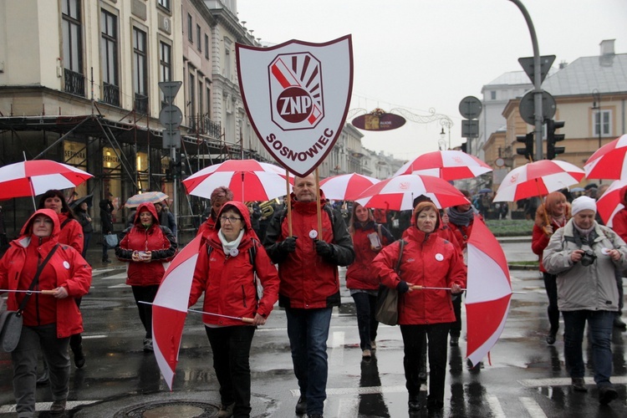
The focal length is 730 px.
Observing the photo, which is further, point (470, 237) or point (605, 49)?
point (605, 49)

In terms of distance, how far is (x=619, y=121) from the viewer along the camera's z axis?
57438mm

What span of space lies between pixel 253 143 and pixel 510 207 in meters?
22.1

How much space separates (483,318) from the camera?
231 inches

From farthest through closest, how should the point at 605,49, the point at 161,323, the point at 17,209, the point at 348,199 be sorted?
the point at 605,49 → the point at 17,209 → the point at 348,199 → the point at 161,323

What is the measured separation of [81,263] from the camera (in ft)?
20.0

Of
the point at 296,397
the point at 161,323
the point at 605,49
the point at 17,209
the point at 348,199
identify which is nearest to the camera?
the point at 161,323

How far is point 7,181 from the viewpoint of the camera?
7938 mm

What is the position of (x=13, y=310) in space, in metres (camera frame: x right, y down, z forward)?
(-2.37, 0.80, 5.80)

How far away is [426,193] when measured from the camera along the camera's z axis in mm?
7816

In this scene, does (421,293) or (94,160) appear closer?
(421,293)

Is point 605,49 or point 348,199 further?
point 605,49

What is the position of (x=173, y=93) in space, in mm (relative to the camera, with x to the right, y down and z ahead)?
(-3613, -2988, 18953)

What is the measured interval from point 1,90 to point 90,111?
3.86 metres

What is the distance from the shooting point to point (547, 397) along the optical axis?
21.1ft

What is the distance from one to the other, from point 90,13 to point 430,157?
19878 mm

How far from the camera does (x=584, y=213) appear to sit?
636 cm

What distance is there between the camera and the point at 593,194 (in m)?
17.4

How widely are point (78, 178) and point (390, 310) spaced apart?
4.50m

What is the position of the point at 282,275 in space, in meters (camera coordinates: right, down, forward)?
(-0.24, 0.53, 5.82)

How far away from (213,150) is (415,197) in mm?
28429

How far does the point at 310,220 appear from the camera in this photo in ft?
19.1

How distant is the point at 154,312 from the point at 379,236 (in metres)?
3.42
